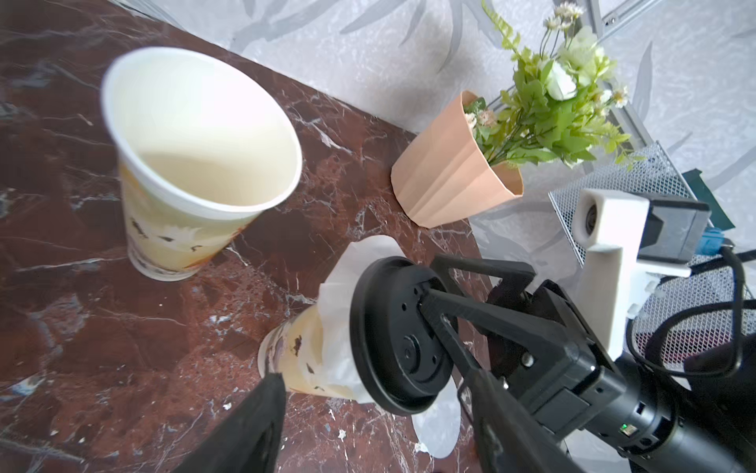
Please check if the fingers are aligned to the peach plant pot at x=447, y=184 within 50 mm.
no
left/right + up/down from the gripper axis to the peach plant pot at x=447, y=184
right 117 mm; down 39 mm
